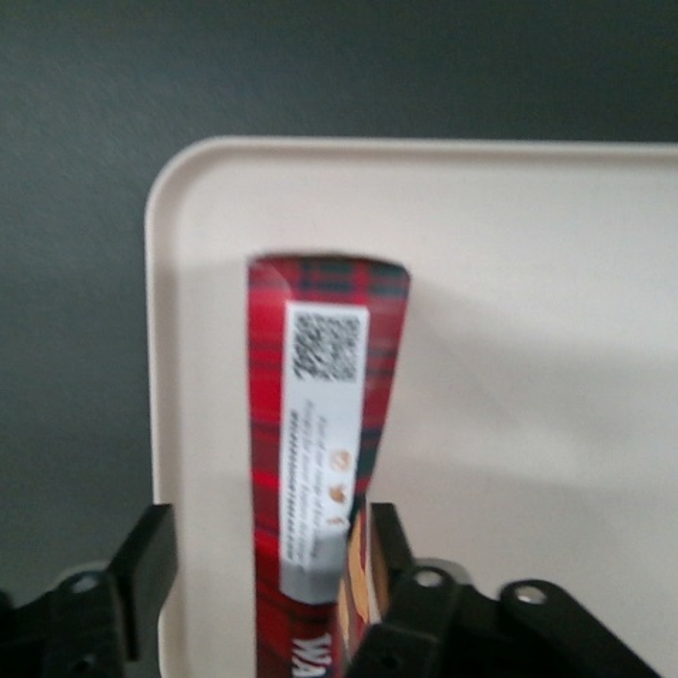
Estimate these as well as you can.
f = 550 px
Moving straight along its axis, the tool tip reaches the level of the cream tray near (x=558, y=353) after 76 millimetres.
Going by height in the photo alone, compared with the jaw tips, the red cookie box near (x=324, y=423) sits higher.
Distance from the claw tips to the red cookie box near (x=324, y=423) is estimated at 50 millimetres.
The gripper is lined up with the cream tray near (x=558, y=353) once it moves 120 millimetres right and 37 millimetres up.
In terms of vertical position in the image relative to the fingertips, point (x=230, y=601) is further down.
